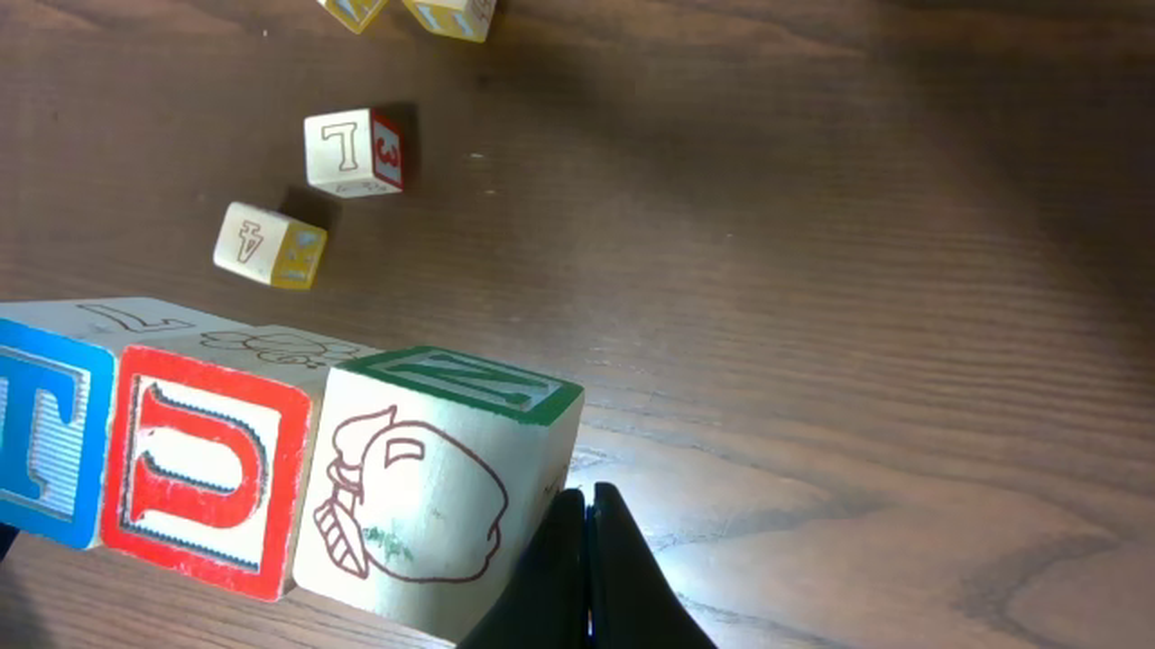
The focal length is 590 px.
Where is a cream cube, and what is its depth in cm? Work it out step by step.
Position in the image: (351, 137)
Endpoints: (308, 156), (401, 150)
Size in pixels = √((401 - 308)² + (156 - 150)²) = 93 px
True size ≈ 3.9 cm
Distance = focal length × true size / size in pixels = 590 × 3.9 / 93 = 24.7 cm
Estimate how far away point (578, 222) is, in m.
0.254
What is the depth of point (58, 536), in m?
0.082
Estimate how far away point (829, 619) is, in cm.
23.6
